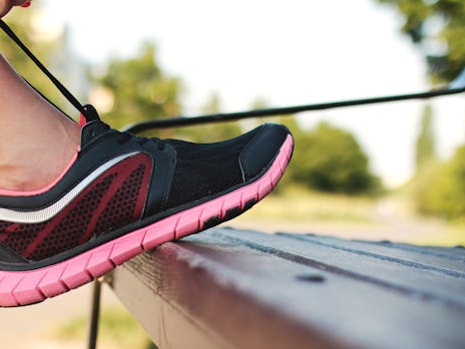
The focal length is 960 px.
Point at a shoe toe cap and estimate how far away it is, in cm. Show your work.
Location: (262, 150)
Edge pixels: (243, 174), (280, 125)
Size in the image = √((280 - 243)² + (174 - 125)²) = 61 px
True size ≈ 5.0 cm
Distance = focal length × true size / size in the image = 960 × 5.0 / 61 = 78.7 cm
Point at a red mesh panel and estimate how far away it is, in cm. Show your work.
Location: (84, 213)
Edge pixels: (12, 249), (150, 177)
Size in the image = √((150 - 12)² + (249 - 177)²) = 156 px
True size ≈ 11.7 cm
Distance = focal length × true size / size in the image = 960 × 11.7 / 156 = 72.0 cm
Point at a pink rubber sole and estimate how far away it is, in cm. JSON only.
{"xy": [121, 246], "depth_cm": 72.2}
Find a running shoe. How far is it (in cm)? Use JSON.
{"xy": [115, 207], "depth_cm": 73.2}
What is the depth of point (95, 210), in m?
0.73
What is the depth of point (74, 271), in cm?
70.8
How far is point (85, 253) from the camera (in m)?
0.72
